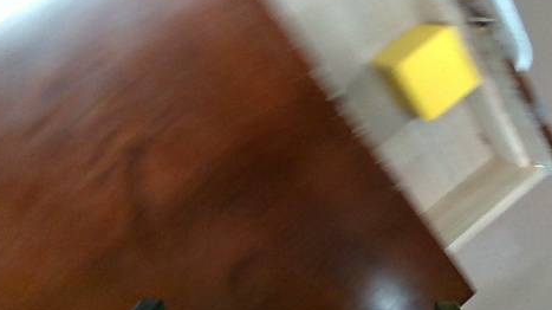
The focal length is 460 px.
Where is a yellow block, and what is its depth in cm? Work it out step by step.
Position in the image: (428, 69)
Edge pixels: (406, 34), (455, 103)
Size in pixels = √((455 - 406)² + (103 - 34)²) = 85 px
Actual size ≈ 6.3 cm
Depth = focal length · actual size / size in pixels = 460 · 6.3 / 85 = 34.1 cm
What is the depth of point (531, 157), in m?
0.38
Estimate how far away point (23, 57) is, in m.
0.21
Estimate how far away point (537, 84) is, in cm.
54.5
